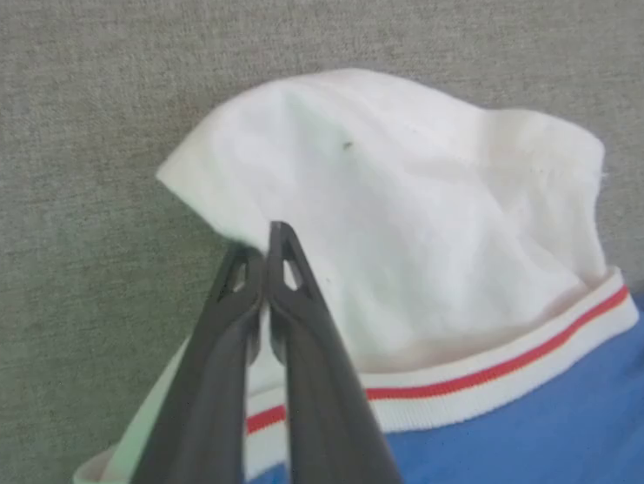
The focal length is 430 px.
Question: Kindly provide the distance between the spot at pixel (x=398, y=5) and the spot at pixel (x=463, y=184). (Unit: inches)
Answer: Approximately 2.2 inches.

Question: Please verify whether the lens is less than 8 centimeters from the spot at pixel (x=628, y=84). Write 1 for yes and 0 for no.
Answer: 0

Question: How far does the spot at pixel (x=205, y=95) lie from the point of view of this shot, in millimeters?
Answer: Approximately 107 millimeters.

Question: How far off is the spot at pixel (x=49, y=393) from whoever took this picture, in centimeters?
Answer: Approximately 10.4 centimeters.

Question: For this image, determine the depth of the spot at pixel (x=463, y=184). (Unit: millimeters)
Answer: Approximately 132 millimeters.

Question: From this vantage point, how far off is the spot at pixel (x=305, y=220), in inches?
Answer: Approximately 4.7 inches.

